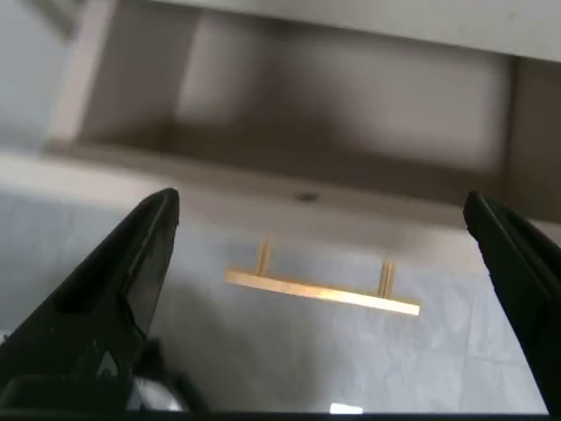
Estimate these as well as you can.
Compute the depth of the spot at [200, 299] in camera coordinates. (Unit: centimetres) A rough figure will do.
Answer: about 69 centimetres
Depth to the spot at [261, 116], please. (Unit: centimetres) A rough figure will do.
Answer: about 35 centimetres
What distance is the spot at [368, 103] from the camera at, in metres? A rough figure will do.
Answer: about 0.34 metres
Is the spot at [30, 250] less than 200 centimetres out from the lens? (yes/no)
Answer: yes
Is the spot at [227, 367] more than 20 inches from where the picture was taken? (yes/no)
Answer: yes
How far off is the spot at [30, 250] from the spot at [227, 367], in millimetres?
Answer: about 420 millimetres
